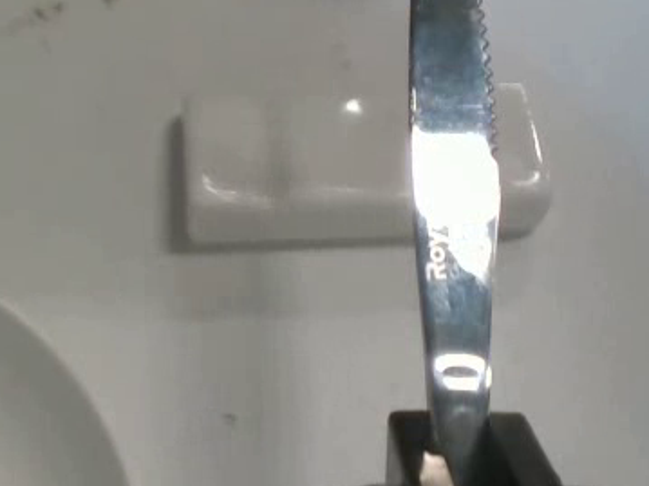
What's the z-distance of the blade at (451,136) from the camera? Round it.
around 19 cm
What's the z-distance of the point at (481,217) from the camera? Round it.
around 18 cm
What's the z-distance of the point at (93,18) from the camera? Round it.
around 33 cm
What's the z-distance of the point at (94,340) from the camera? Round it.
around 29 cm
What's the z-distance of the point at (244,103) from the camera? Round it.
around 31 cm
